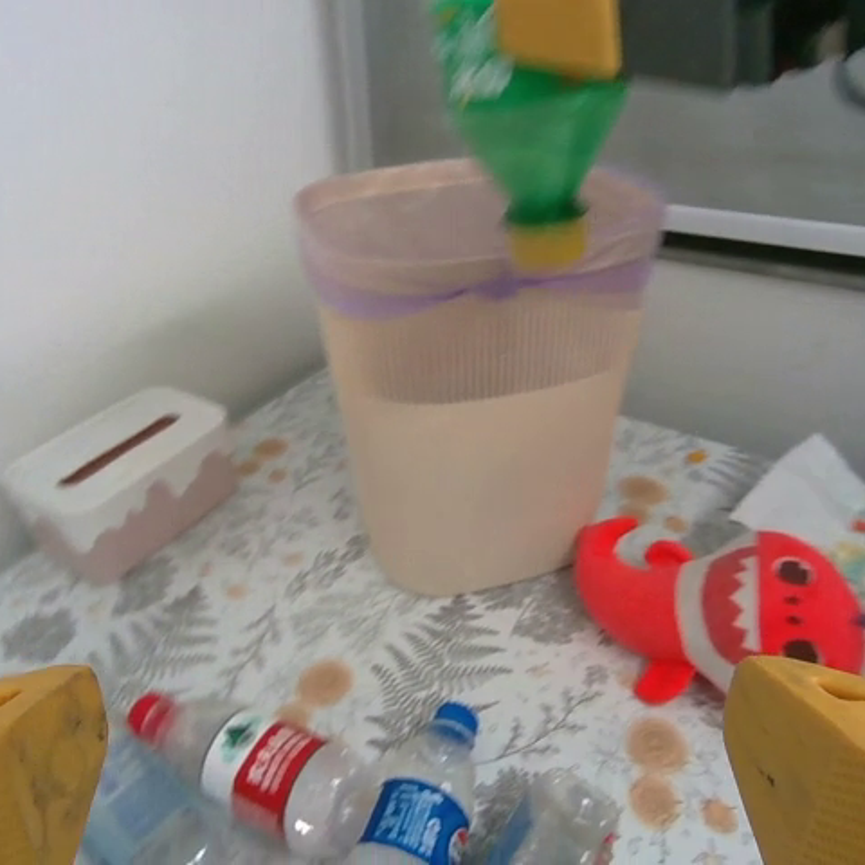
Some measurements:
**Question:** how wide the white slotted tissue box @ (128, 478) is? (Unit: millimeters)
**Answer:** 197 millimeters

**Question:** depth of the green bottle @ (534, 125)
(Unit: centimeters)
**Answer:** 22.9 centimeters

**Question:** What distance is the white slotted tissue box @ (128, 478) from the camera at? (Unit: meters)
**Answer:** 0.620 meters

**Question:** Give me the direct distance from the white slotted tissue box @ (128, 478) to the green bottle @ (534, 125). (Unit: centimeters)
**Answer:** 50.2 centimeters

